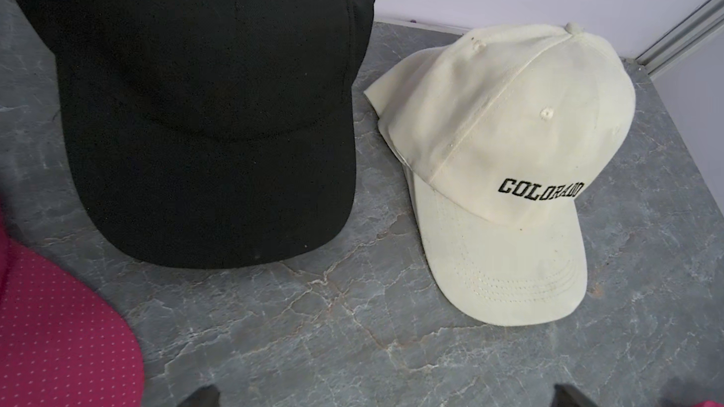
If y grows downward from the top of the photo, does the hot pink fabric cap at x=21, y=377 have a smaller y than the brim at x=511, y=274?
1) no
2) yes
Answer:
1
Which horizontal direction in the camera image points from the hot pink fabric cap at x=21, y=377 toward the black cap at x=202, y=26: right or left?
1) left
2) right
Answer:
2
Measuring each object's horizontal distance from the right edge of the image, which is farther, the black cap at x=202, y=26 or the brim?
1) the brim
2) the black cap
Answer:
2
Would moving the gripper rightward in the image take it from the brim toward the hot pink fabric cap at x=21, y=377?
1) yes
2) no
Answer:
2
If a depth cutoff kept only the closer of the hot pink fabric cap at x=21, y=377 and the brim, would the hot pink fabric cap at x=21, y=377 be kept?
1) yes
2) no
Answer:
1
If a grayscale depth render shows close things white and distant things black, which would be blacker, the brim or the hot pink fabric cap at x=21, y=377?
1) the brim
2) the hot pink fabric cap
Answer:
1
